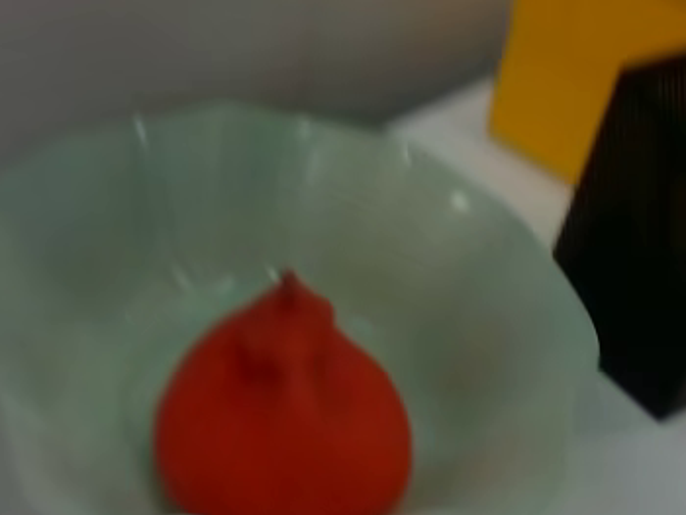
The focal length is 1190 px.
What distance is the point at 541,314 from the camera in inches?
16.30

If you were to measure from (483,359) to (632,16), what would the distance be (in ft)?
0.530

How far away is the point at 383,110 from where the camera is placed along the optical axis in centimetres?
62.4

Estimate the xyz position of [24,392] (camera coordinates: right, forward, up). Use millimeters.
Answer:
(-101, 371, -43)

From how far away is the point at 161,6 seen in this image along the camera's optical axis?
47.4 centimetres

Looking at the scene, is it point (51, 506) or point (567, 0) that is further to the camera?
point (567, 0)

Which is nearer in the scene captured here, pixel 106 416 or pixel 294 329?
pixel 294 329

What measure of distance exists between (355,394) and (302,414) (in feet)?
0.079

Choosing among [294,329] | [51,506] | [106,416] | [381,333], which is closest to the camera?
[51,506]

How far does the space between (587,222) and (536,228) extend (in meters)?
0.080

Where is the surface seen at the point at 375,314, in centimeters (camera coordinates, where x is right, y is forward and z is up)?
(1.2, 46.2, -2.2)

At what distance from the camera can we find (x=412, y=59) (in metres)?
0.618

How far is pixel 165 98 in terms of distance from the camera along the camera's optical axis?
0.503 m

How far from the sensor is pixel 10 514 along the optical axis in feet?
1.229

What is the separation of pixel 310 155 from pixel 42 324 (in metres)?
0.125

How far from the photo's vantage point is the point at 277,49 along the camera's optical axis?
54.0 centimetres

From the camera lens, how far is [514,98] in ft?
1.840

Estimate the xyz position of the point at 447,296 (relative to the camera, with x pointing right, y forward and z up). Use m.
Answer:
(0.039, 0.447, -0.015)

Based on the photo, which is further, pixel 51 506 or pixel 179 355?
pixel 179 355

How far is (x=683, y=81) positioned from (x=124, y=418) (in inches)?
9.06

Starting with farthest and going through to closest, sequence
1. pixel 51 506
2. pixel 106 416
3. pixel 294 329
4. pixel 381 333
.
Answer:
pixel 381 333 → pixel 106 416 → pixel 294 329 → pixel 51 506

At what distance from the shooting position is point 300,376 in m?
0.353

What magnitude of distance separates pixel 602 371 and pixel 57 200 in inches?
8.54
